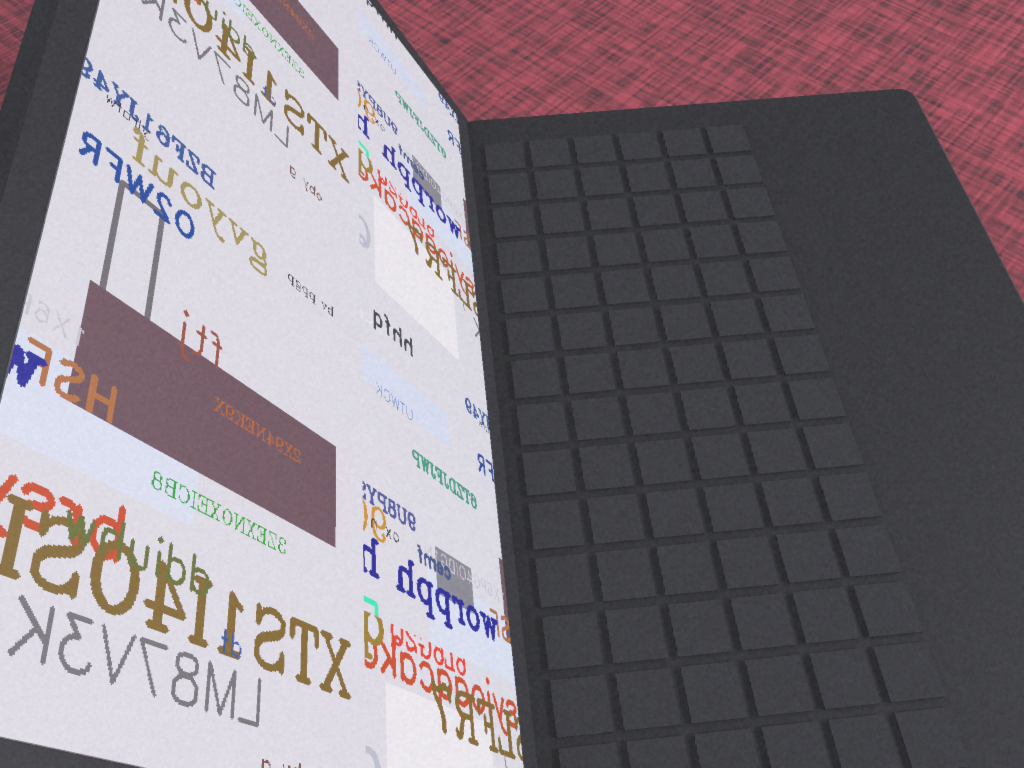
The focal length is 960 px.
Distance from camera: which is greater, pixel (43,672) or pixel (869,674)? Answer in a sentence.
Pixel (869,674) is further away.
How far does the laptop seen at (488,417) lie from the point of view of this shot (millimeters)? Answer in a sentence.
I'd estimate 318mm.
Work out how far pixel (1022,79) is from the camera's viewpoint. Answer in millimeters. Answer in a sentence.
I'd estimate 444mm.
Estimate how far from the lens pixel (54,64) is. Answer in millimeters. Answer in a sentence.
Its depth is about 184mm.
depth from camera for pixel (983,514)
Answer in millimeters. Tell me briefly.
About 304mm from the camera.
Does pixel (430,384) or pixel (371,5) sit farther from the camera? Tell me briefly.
pixel (371,5)
